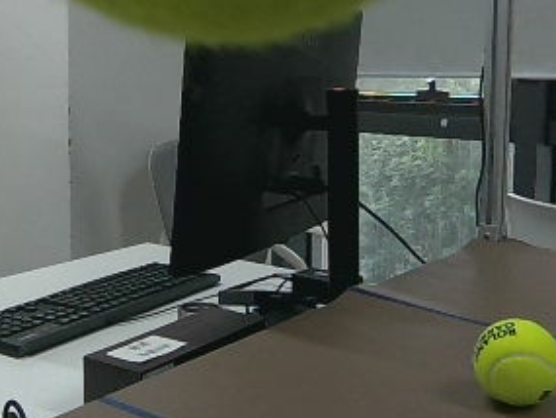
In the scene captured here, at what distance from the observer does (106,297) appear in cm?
130.0

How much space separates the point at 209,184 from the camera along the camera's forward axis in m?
1.012

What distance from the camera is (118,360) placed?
3.023ft

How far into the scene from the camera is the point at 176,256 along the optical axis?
0.980m

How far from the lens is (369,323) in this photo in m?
0.957

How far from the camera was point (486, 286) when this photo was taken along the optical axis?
1.107 m

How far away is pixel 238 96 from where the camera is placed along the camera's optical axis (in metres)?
1.041

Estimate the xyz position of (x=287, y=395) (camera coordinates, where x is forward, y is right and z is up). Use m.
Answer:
(0.756, 0.007, -0.153)

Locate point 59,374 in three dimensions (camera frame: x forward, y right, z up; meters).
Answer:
(1.055, -0.256, -0.193)

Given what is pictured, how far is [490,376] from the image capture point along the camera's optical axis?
74.3 centimetres

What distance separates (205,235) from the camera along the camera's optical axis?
1020 millimetres

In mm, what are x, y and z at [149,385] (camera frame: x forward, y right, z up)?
(770, -109, -149)
